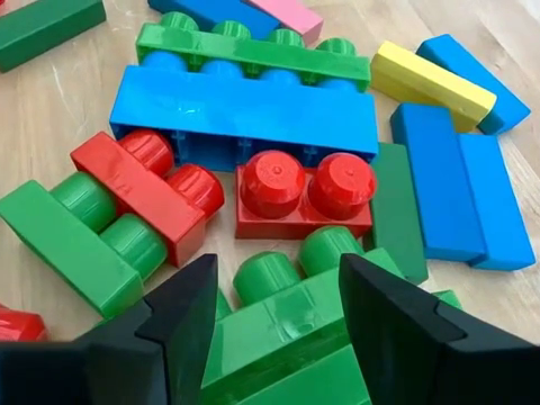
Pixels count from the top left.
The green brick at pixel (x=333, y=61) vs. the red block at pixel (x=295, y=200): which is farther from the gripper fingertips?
The green brick.
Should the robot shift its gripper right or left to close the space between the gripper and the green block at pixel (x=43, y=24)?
Left.
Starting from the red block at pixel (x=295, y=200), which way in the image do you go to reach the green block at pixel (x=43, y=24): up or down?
Up.
